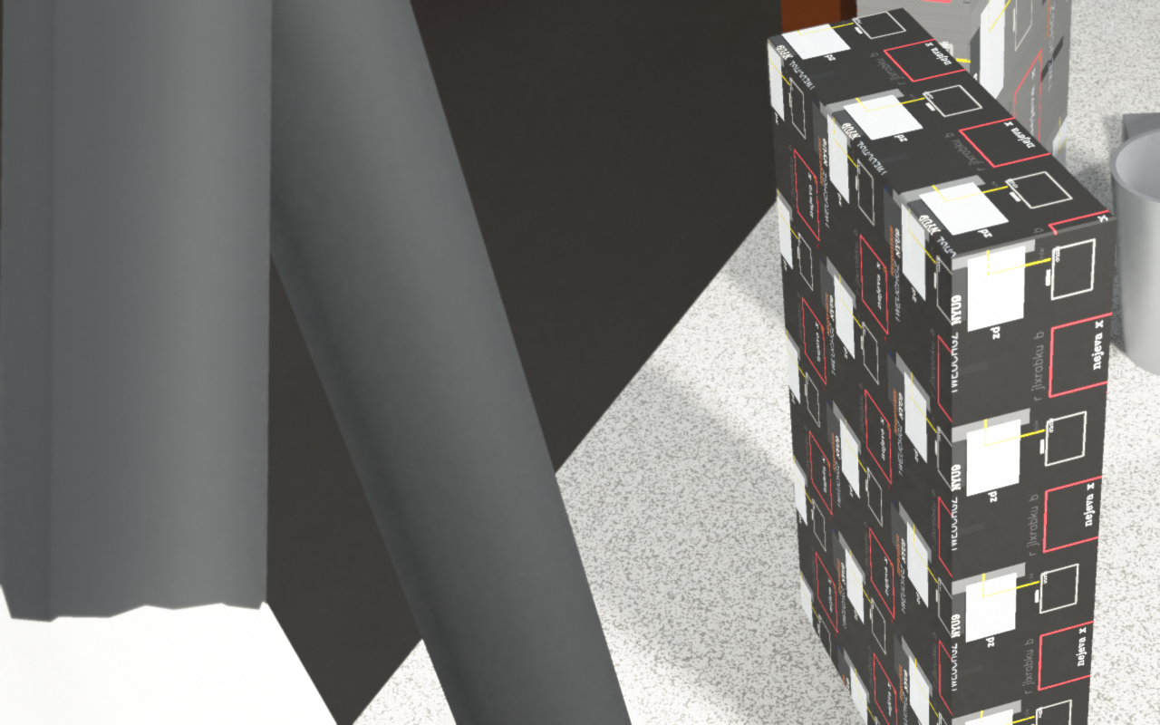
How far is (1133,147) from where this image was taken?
998 millimetres

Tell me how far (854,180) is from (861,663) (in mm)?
245

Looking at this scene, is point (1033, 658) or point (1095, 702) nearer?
point (1033, 658)

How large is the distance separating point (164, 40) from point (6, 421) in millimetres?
81

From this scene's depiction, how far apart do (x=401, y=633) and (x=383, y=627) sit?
22 millimetres

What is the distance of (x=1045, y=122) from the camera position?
1041 millimetres

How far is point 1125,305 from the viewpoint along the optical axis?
3.320ft

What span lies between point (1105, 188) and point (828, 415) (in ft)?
1.558

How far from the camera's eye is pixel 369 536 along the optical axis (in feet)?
6.546

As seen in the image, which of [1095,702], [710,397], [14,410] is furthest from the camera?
[710,397]

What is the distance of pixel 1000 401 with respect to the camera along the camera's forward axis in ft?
2.069

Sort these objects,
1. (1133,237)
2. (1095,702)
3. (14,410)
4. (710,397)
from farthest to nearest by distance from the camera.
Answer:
(710,397)
(1133,237)
(1095,702)
(14,410)

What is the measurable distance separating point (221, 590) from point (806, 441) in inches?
18.90

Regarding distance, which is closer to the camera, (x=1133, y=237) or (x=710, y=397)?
(x=1133, y=237)

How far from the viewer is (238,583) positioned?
37.6 centimetres

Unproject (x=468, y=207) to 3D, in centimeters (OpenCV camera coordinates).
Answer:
(-2.8, -3.9, 48.2)

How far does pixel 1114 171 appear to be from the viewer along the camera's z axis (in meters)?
0.974

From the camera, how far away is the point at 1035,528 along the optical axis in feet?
2.187

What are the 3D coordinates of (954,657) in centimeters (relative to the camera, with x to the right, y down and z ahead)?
(13.6, 10.7, 69.2)

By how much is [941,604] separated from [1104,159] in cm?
59.2

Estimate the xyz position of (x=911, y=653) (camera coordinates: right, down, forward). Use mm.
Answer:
(129, 113, 741)

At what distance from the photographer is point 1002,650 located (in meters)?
0.696

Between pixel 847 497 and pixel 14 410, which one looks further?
pixel 847 497
